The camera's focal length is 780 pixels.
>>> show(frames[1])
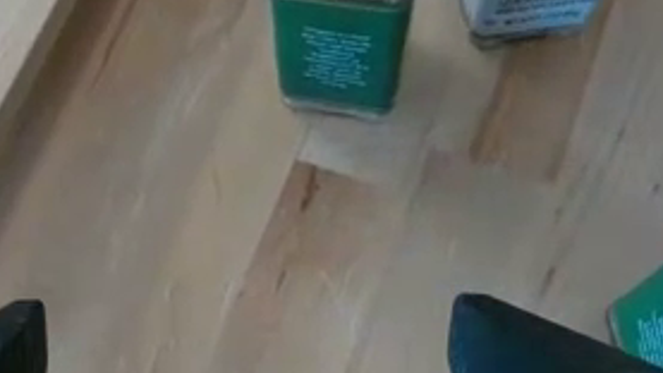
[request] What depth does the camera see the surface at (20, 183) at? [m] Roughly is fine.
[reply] about 0.29 metres
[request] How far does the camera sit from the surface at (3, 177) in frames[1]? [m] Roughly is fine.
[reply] about 0.29 metres
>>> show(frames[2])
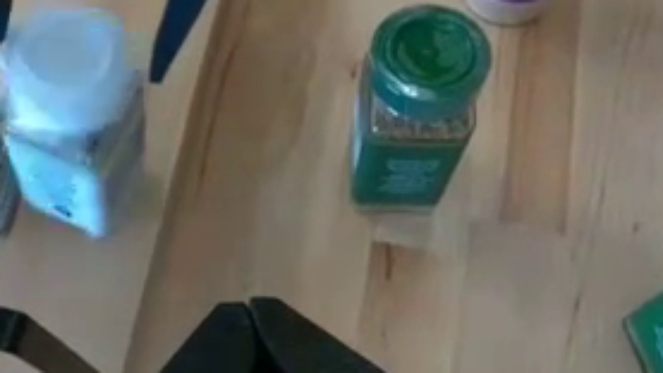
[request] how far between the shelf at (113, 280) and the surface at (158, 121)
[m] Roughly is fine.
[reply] about 0.08 metres
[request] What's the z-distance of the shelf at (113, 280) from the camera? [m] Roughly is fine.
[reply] about 0.32 metres
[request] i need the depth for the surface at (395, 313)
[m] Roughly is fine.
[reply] about 0.37 metres
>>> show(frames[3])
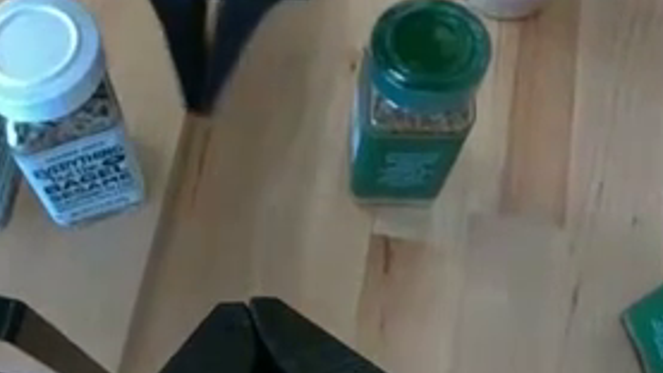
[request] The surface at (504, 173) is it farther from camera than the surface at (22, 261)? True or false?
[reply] true
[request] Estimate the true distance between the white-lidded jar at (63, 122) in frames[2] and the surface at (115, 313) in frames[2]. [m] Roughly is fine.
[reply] about 0.11 metres
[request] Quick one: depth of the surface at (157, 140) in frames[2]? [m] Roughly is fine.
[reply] about 0.35 metres
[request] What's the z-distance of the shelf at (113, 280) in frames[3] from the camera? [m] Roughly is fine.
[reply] about 0.32 metres
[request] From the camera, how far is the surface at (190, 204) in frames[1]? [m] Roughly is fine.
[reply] about 0.28 metres
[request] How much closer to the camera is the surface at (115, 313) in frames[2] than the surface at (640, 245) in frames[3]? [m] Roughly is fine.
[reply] 0.08 metres
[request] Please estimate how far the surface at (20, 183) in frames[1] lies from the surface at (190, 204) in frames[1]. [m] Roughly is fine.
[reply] about 0.07 metres
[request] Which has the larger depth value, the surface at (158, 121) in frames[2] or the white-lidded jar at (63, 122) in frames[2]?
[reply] the surface at (158, 121) in frames[2]
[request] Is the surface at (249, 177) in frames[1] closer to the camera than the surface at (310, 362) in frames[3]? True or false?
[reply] false
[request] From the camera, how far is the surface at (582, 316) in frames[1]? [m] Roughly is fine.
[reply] about 0.27 metres
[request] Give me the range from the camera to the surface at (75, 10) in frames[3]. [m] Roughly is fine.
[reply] about 0.25 metres
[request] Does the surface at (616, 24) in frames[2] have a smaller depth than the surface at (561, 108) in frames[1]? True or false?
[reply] false
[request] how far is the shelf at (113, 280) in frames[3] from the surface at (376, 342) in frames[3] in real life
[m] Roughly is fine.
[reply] about 0.12 metres
